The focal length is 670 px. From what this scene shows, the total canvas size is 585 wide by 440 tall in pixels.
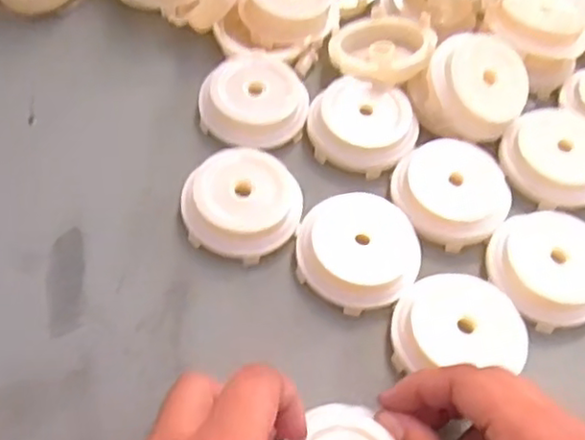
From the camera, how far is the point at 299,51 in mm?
379

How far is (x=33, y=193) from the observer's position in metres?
0.33

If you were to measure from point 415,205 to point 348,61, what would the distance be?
3.78 inches

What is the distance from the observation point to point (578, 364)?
318 mm

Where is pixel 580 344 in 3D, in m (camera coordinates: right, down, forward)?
(0.137, 0.059, 0.324)

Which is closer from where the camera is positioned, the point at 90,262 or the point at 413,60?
the point at 90,262

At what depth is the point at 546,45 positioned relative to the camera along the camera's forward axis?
1.275ft

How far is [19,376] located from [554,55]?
327 millimetres

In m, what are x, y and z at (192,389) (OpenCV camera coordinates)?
(-0.037, 0.063, 0.246)

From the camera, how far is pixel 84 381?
0.925ft

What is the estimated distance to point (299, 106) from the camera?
0.36m

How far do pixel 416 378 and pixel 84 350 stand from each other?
0.468 feet

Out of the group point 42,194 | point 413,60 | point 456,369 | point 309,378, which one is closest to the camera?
point 456,369

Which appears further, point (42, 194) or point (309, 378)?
point (42, 194)

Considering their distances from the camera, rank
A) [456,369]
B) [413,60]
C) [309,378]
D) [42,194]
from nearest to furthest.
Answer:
1. [456,369]
2. [309,378]
3. [42,194]
4. [413,60]

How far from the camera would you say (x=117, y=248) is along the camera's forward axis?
0.32 m

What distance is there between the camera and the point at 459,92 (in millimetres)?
355

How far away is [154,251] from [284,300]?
0.217 feet

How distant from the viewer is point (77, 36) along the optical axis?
1.282ft

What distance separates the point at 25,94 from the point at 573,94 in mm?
305

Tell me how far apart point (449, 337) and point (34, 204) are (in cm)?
20.7

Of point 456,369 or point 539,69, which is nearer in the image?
point 456,369

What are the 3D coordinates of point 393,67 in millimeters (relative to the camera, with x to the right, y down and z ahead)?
(54, -81, 365)
